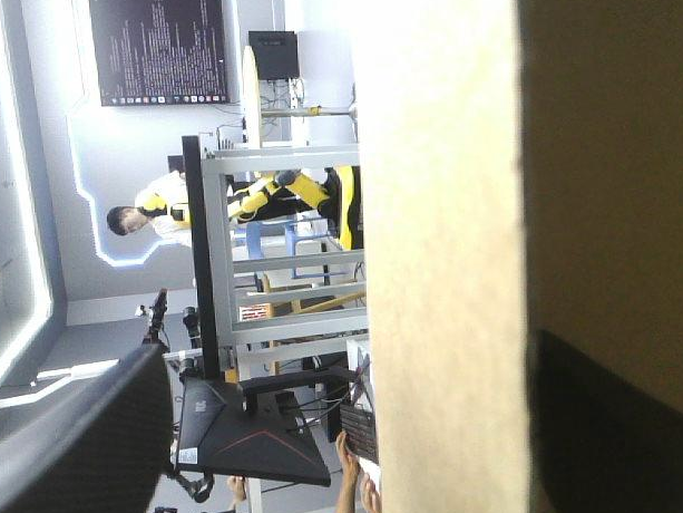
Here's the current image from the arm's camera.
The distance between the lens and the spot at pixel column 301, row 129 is 510 centimeters.
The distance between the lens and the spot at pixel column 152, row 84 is 519 centimeters.
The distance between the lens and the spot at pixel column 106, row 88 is 513 centimeters.
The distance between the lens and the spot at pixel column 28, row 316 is 533 centimeters.
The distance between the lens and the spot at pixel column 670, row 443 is 8 centimeters.
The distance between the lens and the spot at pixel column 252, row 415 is 163 centimeters.
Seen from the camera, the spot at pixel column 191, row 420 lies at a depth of 162 centimeters.
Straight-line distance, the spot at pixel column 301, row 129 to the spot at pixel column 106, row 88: 187 centimeters.
